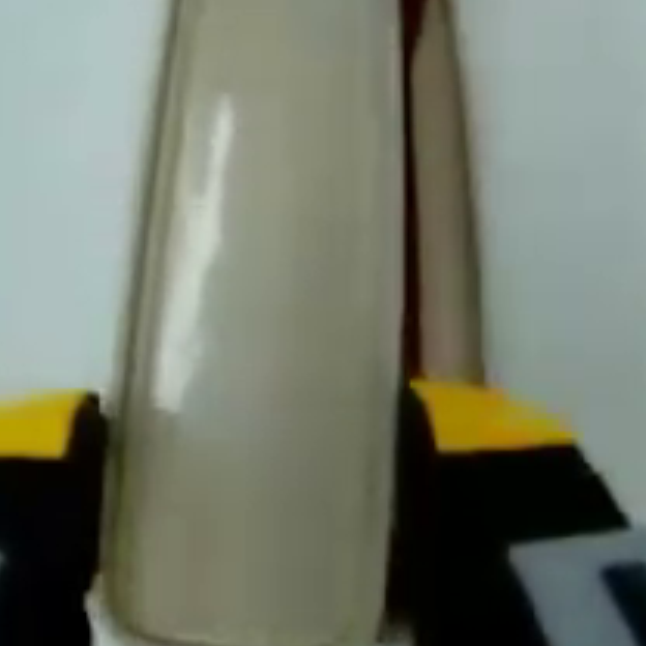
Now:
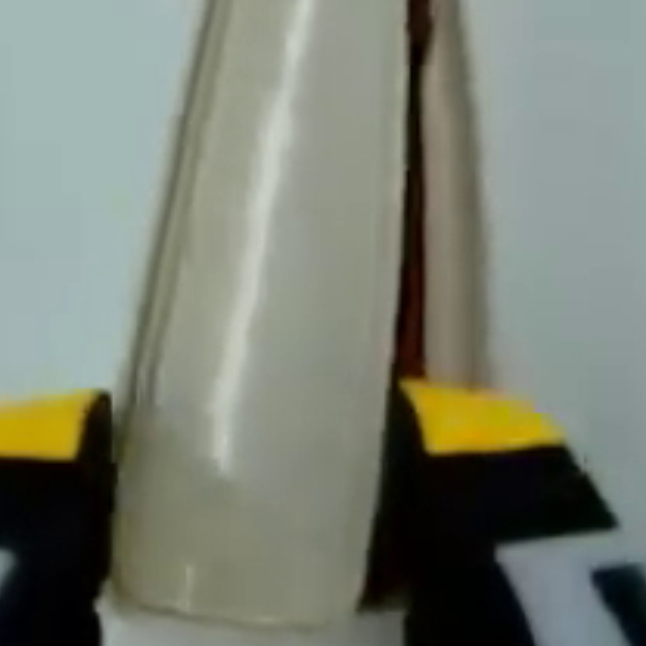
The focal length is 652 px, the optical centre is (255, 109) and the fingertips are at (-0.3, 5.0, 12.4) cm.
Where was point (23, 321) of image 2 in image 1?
out of view
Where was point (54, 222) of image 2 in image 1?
[13, 226]
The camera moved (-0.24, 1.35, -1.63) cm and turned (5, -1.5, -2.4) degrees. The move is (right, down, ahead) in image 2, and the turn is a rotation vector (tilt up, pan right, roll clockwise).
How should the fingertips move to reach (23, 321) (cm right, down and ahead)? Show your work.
Match in image 1: out of view, so can't triangulate
Depth by eye ~ 17.5 cm
Right of the camera ~ -6.8 cm
Down from the camera ~ 6.2 cm
From the fingertips = (right, down, depth) - fingertips = (-6.8, 6.2, 17.5) - (-0.3, 5.0, 12.4) = (-6.5, 1.2, 5.1) cm
Between the fingers? no
